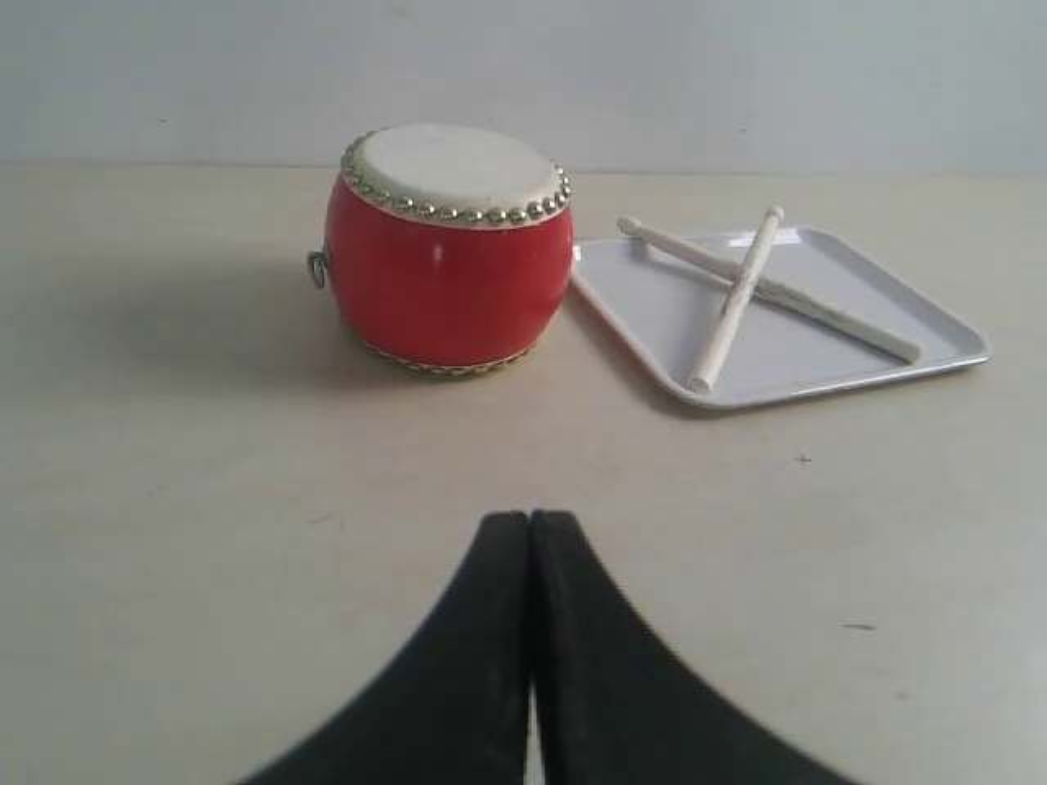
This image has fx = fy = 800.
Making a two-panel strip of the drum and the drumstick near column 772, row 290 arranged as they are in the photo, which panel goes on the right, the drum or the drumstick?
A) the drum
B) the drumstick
B
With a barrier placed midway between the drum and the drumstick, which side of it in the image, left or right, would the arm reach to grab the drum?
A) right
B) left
B
